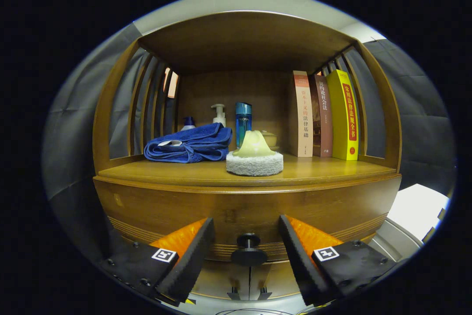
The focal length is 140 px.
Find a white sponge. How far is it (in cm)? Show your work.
Position in the image: (256, 165)
Edges: (226, 163), (283, 164)
Apparent size = √((283 − 226)² + (164 − 163)²) = 57 px
Actual size ≈ 7.4 cm
Distance from the camera = focal length × actual size ÷ apparent size = 140 × 7.4 ÷ 57 = 18.2 cm
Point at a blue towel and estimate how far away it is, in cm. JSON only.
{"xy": [205, 139], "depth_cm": 28.0}
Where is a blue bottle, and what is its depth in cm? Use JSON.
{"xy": [242, 106], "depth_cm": 42.3}
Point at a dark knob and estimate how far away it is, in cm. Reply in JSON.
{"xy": [248, 256], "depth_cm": 10.7}
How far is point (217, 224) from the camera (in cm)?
14.4
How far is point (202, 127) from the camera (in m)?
0.32
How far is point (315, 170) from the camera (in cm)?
19.2
